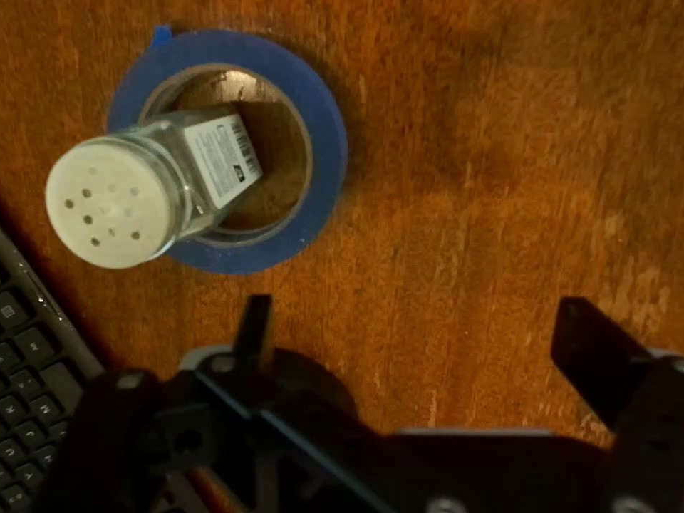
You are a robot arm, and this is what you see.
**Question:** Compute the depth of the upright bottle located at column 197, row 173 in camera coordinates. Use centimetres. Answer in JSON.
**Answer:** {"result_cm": 18.6}

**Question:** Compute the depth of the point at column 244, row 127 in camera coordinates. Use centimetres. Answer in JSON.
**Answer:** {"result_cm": 24.4}

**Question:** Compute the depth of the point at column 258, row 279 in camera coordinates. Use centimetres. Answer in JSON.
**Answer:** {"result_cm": 27.8}

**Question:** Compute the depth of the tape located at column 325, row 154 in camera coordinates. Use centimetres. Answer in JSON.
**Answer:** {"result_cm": 22.8}

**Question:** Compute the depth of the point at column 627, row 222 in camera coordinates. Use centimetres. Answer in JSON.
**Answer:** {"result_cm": 25.1}

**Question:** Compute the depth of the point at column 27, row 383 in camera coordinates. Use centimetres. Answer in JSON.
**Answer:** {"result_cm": 29.3}

